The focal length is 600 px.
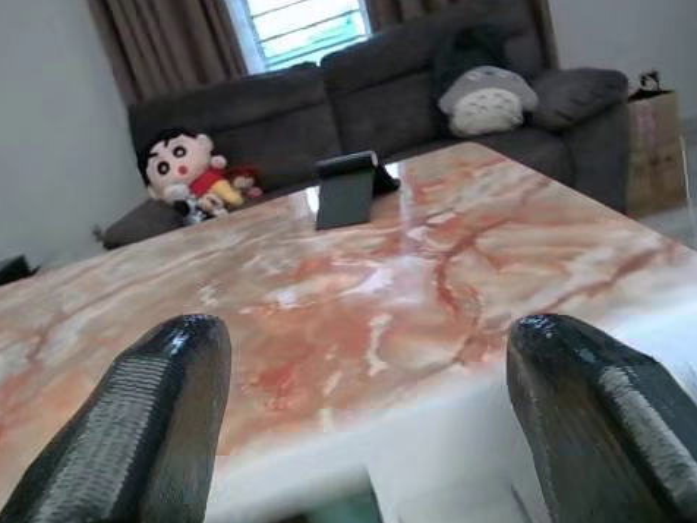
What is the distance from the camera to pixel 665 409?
6.7 centimetres

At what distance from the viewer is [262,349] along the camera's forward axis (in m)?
0.416

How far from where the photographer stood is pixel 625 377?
7.3 centimetres

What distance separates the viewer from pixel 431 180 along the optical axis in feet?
2.347

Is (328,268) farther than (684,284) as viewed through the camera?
Yes

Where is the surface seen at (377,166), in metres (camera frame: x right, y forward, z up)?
(0.031, 0.678, 0.106)

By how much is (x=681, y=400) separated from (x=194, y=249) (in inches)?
28.25

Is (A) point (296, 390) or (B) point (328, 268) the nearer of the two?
(A) point (296, 390)

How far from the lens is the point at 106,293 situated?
0.678 metres

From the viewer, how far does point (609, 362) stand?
7.7cm

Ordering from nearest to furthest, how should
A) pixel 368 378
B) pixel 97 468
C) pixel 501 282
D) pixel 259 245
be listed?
pixel 97 468
pixel 368 378
pixel 501 282
pixel 259 245

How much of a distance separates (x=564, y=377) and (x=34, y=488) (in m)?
0.066

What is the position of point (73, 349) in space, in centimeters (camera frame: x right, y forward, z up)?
(-25.3, 53.5, -8.1)

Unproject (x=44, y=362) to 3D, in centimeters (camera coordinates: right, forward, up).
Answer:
(-27.5, 52.5, -9.1)

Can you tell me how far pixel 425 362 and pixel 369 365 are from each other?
3.5cm

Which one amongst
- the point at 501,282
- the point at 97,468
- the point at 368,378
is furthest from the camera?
the point at 501,282

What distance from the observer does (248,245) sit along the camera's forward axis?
2.255ft

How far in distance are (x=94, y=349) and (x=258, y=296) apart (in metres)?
0.154

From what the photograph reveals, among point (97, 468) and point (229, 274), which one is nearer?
point (97, 468)

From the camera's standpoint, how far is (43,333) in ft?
2.003

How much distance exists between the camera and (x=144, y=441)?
0.063m

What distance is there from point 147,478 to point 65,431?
1.2 cm
